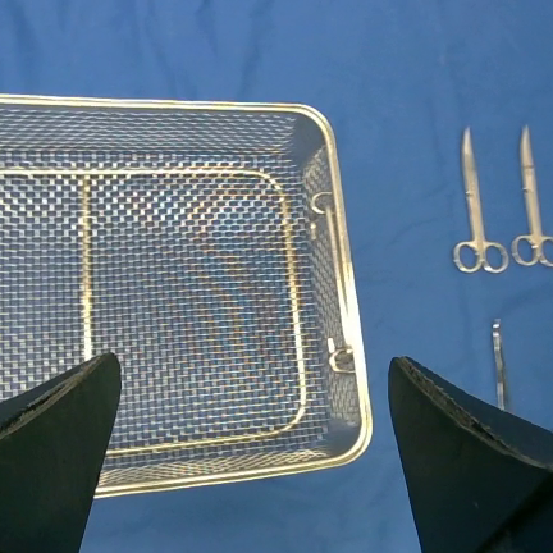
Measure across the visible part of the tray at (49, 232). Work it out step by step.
Actual size ≈ 24.8 cm
Opposite edges: (118, 100), (118, 494)
Size in pixels = 494 − 100 = 394 px
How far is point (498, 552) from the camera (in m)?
0.078
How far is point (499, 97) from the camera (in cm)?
47.7
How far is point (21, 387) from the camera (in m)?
0.344
